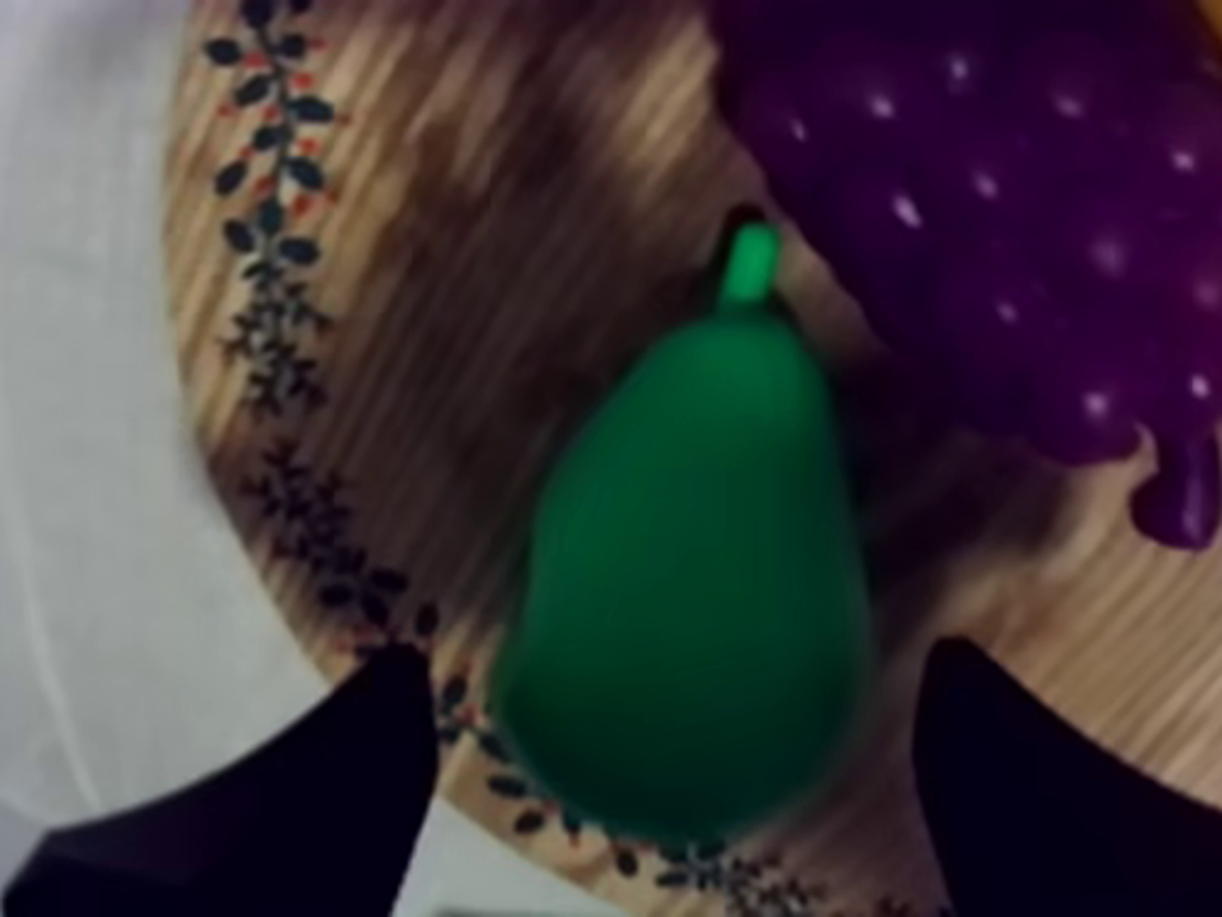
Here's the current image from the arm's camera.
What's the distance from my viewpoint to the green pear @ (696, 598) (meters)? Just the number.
0.122
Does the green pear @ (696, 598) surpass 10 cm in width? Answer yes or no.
no
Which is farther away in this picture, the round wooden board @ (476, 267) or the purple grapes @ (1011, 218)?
round wooden board
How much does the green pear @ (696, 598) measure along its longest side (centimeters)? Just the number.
8.0
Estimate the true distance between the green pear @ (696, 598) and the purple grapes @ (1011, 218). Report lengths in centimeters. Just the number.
6.2
